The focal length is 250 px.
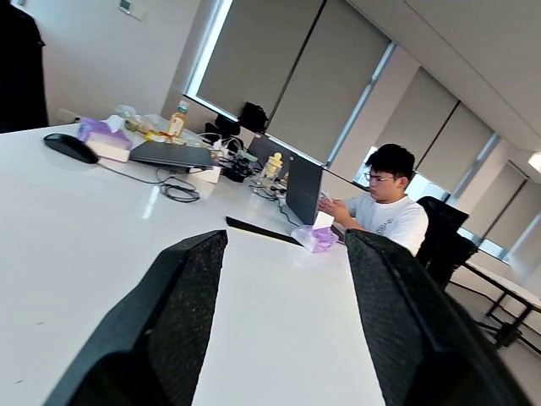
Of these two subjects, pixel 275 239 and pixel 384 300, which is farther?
pixel 275 239

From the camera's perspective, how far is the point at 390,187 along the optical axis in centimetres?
125.7

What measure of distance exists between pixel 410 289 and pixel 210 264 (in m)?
0.060

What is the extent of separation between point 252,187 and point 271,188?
166mm

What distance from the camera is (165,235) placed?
0.442 metres

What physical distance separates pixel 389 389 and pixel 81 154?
2.230ft

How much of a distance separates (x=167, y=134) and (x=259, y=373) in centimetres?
101.1

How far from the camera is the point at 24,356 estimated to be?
0.627ft

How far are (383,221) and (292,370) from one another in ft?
3.688

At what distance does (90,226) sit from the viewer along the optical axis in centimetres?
36.8

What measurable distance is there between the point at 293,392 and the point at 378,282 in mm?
272

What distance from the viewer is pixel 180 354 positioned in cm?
6.3

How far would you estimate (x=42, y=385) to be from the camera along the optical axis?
0.181m

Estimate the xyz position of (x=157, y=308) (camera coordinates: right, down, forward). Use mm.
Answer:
(-26, 19, 55)

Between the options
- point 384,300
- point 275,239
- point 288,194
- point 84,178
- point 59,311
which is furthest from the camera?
point 288,194

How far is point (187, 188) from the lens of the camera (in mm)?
694

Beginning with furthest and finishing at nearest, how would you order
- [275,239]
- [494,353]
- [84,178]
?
[275,239], [84,178], [494,353]

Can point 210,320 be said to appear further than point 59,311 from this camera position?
No

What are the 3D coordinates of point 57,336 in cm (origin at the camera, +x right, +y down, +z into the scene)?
(-18.9, 9.9, 21.7)

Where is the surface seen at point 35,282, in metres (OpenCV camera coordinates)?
(-0.241, 0.061, 0.251)

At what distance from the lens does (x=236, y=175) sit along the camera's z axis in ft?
3.632

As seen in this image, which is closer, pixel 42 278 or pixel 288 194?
pixel 42 278

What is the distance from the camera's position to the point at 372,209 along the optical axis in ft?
4.464
